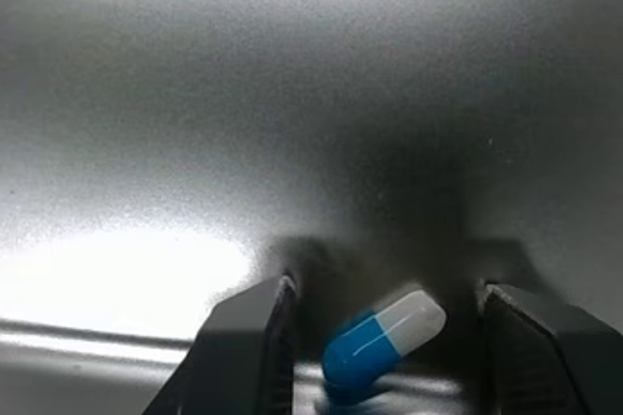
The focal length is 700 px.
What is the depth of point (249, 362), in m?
0.076
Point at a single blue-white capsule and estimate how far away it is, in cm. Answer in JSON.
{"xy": [385, 338], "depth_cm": 10.5}
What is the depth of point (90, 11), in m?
0.101
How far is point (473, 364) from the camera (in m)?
0.108
